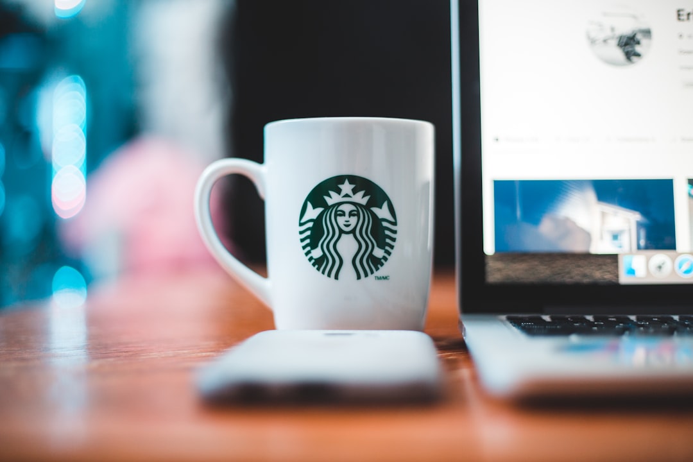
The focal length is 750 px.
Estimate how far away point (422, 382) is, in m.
0.231
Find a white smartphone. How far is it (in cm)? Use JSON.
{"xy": [325, 367], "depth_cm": 23.7}
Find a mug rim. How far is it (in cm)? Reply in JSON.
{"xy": [348, 120], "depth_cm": 32.6}
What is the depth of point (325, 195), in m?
0.326
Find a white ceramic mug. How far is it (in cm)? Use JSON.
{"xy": [338, 221], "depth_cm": 32.3}
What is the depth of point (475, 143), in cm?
34.2
